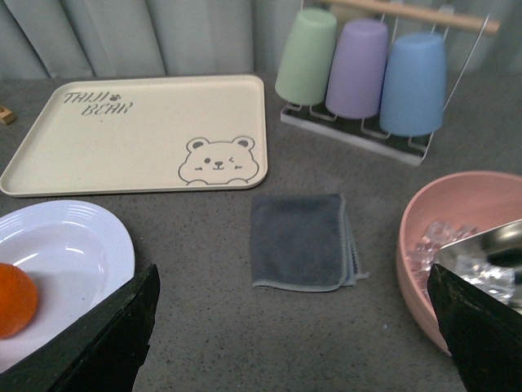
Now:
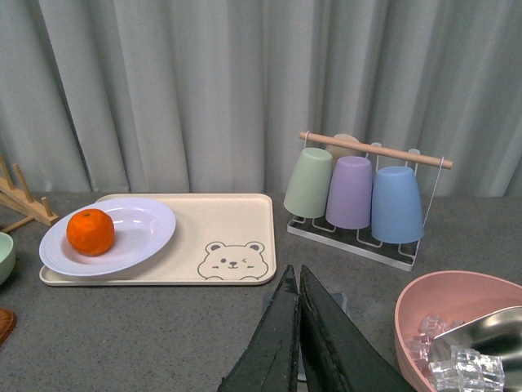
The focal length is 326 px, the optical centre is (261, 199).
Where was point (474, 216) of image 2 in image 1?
[502, 96]
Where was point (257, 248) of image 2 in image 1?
[246, 144]
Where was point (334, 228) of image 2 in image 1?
[335, 116]
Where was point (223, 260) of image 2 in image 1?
[207, 160]
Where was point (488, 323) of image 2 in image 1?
[504, 234]
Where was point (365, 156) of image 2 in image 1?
[380, 19]
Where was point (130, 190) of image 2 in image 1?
[94, 74]
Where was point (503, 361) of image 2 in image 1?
[516, 273]
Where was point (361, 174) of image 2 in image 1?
[373, 46]
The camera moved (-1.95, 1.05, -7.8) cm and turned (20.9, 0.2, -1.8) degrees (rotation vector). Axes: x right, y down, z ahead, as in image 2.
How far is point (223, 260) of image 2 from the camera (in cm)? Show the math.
In image 1: (207, 160)
Lens distortion: small
Without the rotation = (207, 160) rotated by (-20.9, -0.2, 1.8) degrees = (204, 279)
Shift in x = 204 - 223 = -19 px
Pixels from centre = 204 - 261 = -57 px
Depth = (focal length * move right - pixels from centre * move ahead) / shift = (326 * (-1.95) - (-57) * (-7.8)) / (-19) = (-635.7 - 444.6) / (-19) = -1080.3 / (-19) = 56.9 cm
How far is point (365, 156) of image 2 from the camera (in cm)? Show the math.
In image 1: (380, 19)
Lens distortion: small
Without the rotation = (380, 19) rotated by (-20.9, -0.2, 1.8) degrees = (368, 156)
Shift in x = 368 - 365 = 3 px, too small to triangulate
Estimated depth ≈ 55.5 cm
